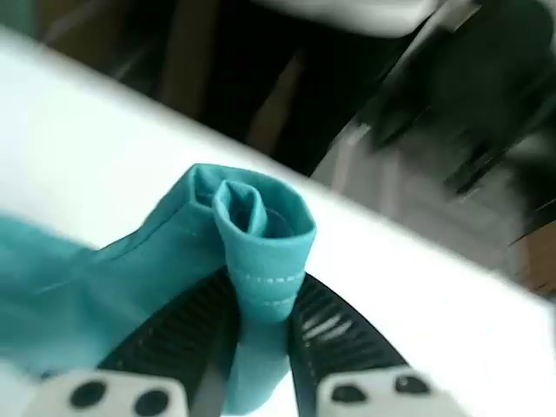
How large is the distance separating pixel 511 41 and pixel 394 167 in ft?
2.244

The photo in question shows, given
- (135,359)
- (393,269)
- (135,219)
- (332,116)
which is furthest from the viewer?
(332,116)

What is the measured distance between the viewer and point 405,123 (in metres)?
1.814

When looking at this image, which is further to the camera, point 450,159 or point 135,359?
point 450,159

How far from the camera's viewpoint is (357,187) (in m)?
1.605

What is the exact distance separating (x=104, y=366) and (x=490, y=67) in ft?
6.368

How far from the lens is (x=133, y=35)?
1.593m

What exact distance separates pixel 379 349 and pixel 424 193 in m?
1.761

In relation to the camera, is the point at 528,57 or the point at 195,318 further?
the point at 528,57

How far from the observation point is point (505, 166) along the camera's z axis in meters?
2.109

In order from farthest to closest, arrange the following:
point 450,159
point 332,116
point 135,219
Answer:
1. point 450,159
2. point 332,116
3. point 135,219

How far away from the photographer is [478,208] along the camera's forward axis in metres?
1.833

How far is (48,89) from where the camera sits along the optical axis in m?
0.463

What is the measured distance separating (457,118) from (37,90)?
1650 mm

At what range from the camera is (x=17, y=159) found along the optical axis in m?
0.403

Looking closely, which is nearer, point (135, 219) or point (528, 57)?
point (135, 219)

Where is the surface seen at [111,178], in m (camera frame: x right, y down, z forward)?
(-0.193, -0.033, 0.431)

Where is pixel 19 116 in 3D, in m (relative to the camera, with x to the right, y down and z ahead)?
(-0.294, -0.101, 0.430)

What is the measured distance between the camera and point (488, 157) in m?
1.846

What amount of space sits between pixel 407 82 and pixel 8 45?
1.889 meters

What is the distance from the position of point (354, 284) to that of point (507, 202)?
1788 millimetres

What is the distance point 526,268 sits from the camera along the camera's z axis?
1.704 metres

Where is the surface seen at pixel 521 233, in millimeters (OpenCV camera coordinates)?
(1104, 115, 1857)
